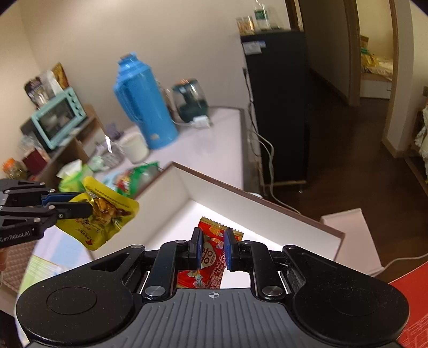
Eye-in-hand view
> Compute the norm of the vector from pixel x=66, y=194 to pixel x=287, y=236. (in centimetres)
~32.1 cm
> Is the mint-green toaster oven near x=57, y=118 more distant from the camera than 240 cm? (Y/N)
N
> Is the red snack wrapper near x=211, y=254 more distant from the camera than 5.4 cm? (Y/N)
Y
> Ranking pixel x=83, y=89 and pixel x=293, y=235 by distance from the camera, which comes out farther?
pixel x=83, y=89
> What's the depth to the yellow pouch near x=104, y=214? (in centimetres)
~20.6 cm
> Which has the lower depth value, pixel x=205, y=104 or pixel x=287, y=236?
pixel x=287, y=236
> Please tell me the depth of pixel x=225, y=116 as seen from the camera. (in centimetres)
~75.7 cm
